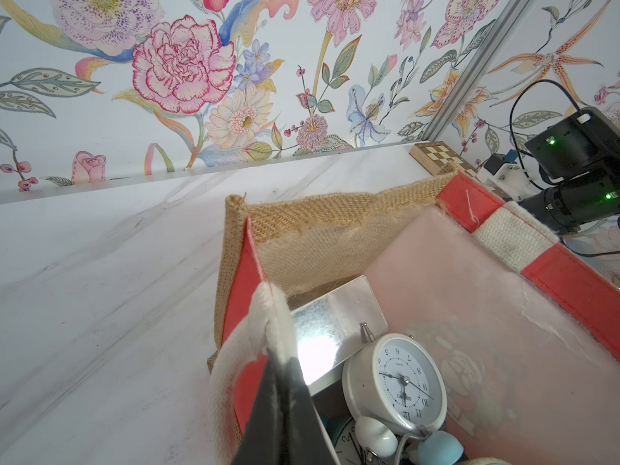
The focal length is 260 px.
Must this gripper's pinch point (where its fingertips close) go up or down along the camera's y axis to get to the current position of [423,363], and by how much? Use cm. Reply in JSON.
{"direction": "down", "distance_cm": 5.7}

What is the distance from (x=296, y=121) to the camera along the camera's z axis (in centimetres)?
57.0

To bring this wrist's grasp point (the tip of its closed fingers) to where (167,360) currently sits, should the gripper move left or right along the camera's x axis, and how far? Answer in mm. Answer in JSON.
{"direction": "left", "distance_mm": 148}

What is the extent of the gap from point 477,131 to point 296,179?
1.967 feet

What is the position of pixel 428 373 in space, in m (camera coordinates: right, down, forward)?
(0.099, 0.112, 0.236)

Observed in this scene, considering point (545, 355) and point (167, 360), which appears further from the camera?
point (167, 360)

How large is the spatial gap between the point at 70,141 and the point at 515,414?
58.4 centimetres

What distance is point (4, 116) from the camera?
29.3 centimetres

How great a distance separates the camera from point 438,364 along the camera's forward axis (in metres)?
0.252

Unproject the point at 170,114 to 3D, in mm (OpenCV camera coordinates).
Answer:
(-233, -184, 408)

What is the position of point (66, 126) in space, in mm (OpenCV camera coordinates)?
(-349, -142, 337)

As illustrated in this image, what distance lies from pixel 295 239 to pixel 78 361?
0.272 meters

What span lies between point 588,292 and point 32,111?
1.896 ft

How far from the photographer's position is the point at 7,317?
24.9cm

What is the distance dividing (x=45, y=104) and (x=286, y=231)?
1.316 ft

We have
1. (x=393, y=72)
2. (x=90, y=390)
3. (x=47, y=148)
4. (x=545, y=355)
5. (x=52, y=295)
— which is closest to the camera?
(x=545, y=355)

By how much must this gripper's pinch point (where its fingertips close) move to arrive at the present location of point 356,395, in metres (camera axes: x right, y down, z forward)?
(0.048, 0.080, 0.132)

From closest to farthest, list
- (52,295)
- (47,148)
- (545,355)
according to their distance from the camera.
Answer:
(545,355), (52,295), (47,148)

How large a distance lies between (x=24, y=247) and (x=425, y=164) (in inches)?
32.02

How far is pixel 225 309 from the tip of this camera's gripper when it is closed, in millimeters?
76

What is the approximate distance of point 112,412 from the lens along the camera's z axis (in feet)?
0.775

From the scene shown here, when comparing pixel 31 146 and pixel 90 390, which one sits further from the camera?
pixel 31 146

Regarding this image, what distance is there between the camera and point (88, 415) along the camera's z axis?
0.751 feet

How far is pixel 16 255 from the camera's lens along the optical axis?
287 millimetres

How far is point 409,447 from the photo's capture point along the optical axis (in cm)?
20.9

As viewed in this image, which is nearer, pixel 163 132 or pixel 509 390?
pixel 509 390

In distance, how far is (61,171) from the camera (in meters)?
0.368
